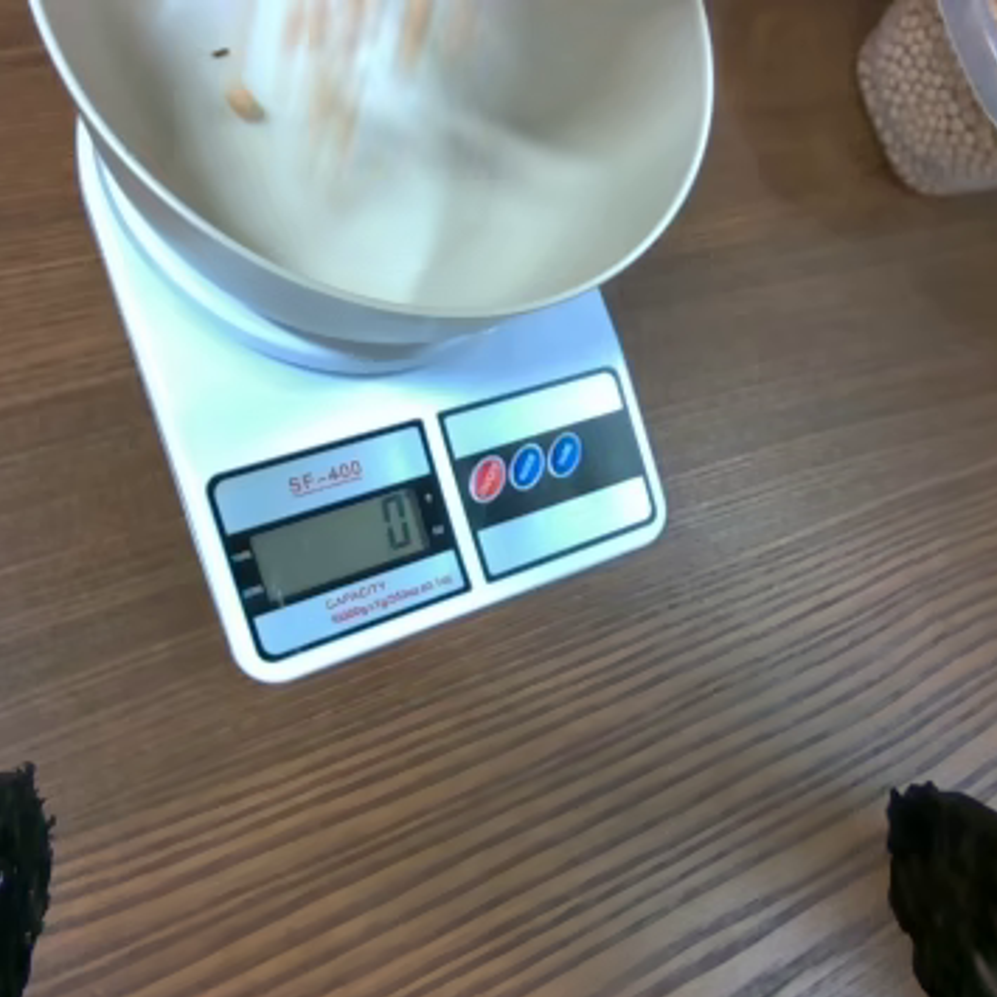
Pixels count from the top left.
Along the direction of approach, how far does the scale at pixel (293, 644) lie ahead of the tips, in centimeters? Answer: 14.7
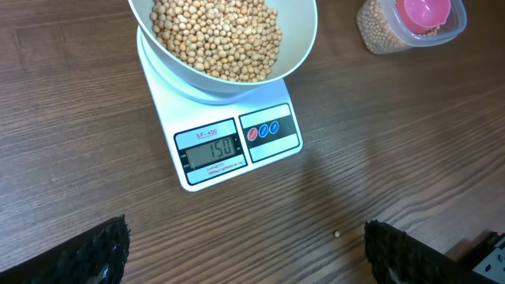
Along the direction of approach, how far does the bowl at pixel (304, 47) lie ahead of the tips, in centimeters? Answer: 18.0
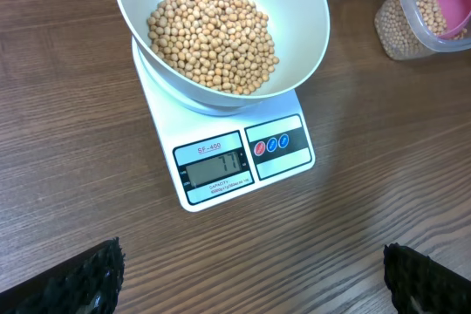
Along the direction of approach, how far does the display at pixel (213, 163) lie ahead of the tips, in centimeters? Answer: 16.8
